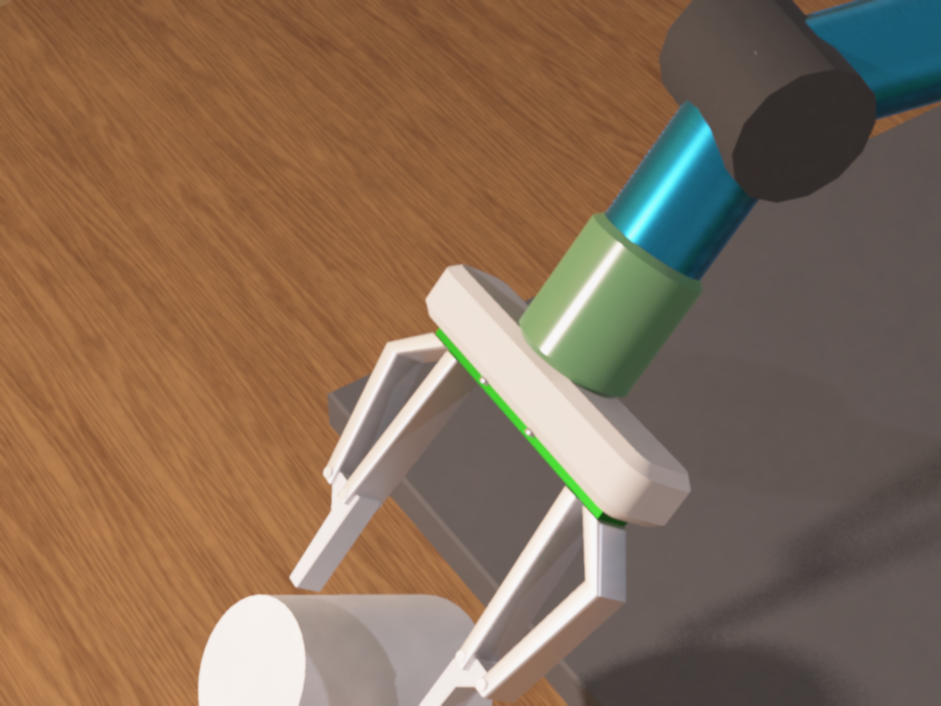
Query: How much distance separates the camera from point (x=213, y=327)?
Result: About 2.29 m.
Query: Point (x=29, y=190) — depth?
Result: Close to 2.50 m.
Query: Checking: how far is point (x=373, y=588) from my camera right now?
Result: Its depth is about 1.97 m.
